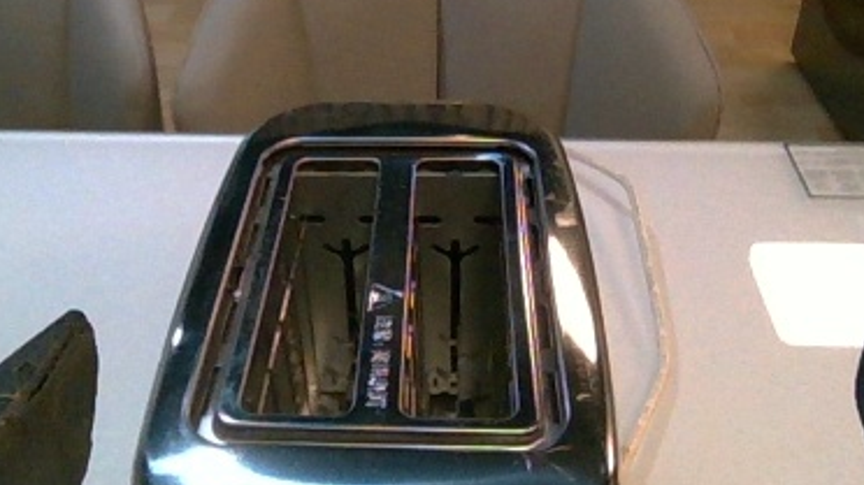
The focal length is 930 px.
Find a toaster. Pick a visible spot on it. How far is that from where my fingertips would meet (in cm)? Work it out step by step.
Where the fingertips would meet: at (472, 350), depth ≈ 10.0 cm
Toaster: at (377, 474), depth ≈ 27.3 cm
Forward = object depth − fingertip depth = 27.3 − 10.0 = 17.3 cm
Right of the fingertips ≈ -1.4 cm
Down from the fingertips ≈ 7.6 cm
Straight-line distance = √(forward² + right² + down²) = √(17.3² + (-1.4)² + 7.6²) = 18.9 cm
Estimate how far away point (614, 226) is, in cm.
66.6
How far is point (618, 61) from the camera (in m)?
0.87
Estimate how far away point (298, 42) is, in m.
0.89
